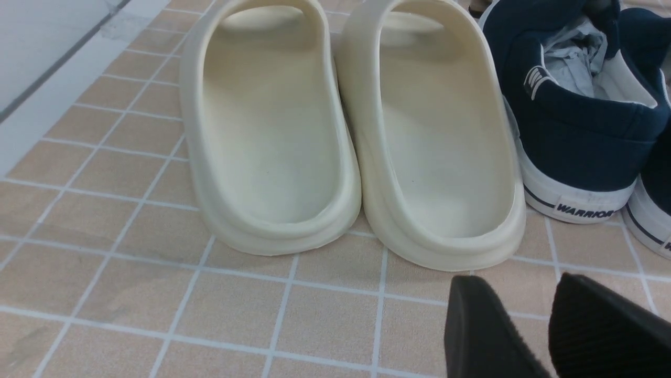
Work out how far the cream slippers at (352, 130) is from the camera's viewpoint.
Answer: 32.6 cm
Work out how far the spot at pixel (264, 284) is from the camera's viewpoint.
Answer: 26.7 cm
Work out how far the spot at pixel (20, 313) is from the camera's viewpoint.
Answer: 24.2 cm
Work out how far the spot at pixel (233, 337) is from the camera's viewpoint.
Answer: 24.3 cm
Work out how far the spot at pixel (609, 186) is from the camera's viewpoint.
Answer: 30.5 cm
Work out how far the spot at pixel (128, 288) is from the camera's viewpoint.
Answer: 25.8 cm
